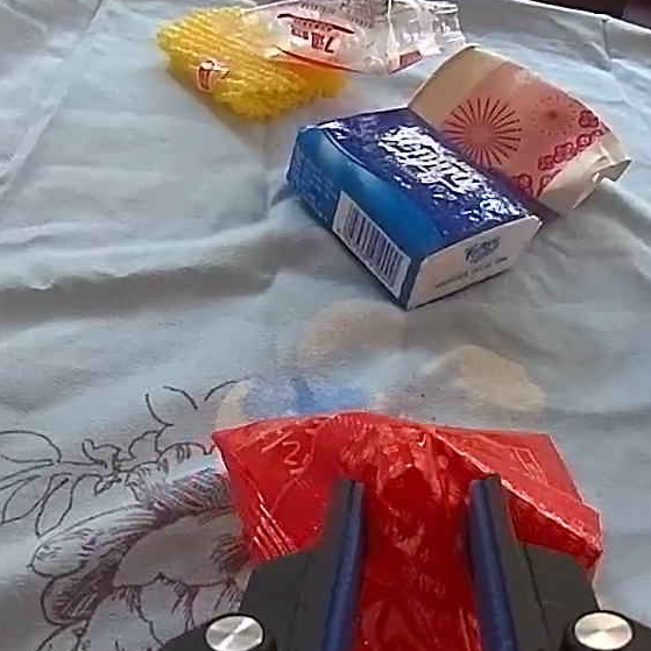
Operator: If the robot grabbed at the view's centre and missed the blue tissue pack, which way should the next attempt move, right or left?
Robot: Right.
Operator: Suppose the red plastic wrapper and the blue tissue pack were shifted, keeping their distances from the camera, so it looked straight through both. Which would be at the back, the blue tissue pack or the red plastic wrapper?
Robot: The blue tissue pack.
Operator: By the rule that equal-sized things look smaller with distance, which of two equal-sized objects at these positions would seem smallest, the red plastic wrapper or the blue tissue pack?
Robot: The blue tissue pack.
Operator: Which side should I shove the blue tissue pack from, right or left, so it slides out of the frame across the more distant side edge?
Robot: Right.
